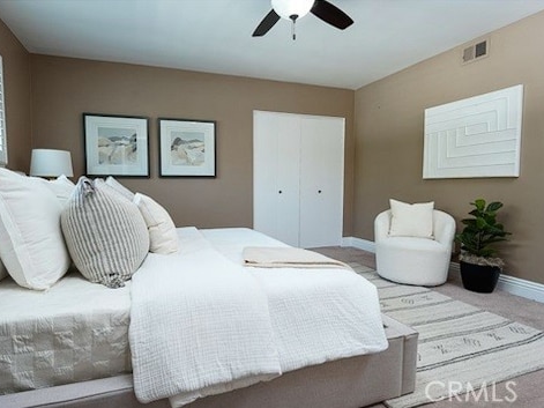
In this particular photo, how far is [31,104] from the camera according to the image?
3.27m

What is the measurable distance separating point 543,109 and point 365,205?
7.69 feet

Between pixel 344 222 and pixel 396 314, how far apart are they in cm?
263

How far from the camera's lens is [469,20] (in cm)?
290

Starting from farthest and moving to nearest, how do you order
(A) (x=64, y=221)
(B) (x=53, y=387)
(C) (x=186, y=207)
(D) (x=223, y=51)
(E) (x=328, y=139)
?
(E) (x=328, y=139) > (C) (x=186, y=207) > (D) (x=223, y=51) > (A) (x=64, y=221) > (B) (x=53, y=387)

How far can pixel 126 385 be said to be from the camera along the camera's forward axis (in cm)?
97

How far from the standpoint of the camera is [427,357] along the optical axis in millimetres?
1851

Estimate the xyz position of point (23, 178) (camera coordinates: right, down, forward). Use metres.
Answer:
(-1.06, -0.11, 1.25)

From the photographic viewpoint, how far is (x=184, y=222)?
4.01m

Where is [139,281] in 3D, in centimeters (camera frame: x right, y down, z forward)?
(-52, 30, 117)

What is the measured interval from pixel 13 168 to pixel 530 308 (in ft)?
15.3

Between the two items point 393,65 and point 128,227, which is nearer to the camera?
point 128,227

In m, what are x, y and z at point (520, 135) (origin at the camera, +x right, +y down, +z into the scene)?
(2.18, -0.60, 2.92)

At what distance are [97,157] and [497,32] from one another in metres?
4.36

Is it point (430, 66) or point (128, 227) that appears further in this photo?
point (430, 66)

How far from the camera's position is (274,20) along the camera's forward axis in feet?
7.58

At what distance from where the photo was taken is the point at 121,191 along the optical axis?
208 centimetres

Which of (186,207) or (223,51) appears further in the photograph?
(186,207)

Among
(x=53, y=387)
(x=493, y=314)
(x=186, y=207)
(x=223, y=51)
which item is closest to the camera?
(x=53, y=387)

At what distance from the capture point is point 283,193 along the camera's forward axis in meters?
4.56

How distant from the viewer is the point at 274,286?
124 centimetres

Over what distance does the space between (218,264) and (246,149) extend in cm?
305

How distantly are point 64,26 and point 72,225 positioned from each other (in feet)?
8.32
